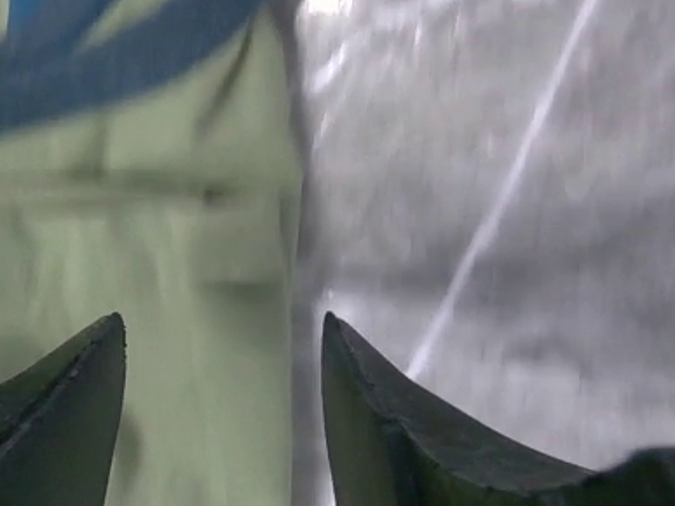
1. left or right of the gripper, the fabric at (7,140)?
left
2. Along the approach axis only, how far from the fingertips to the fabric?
53 millimetres
